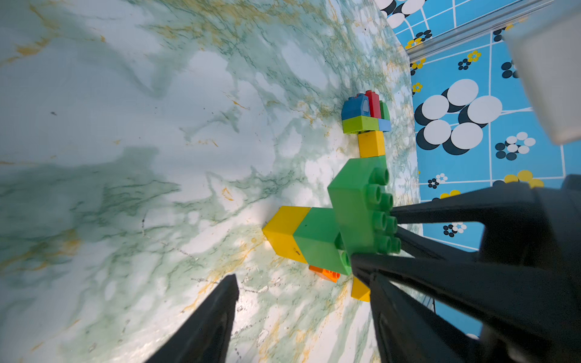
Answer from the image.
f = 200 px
Depth comparison of pixel (418, 99) and pixel (377, 63): the farther is pixel (418, 99).
For pixel (202, 323) versus pixel (126, 348), closer to the camera is pixel (202, 323).
Seen from the camera, pixel (127, 185) lies at a depth of 117 mm.
The camera is separated from pixel (430, 41) by 648 mm.
The distance between the lens and pixel (148, 94) is 127 mm.
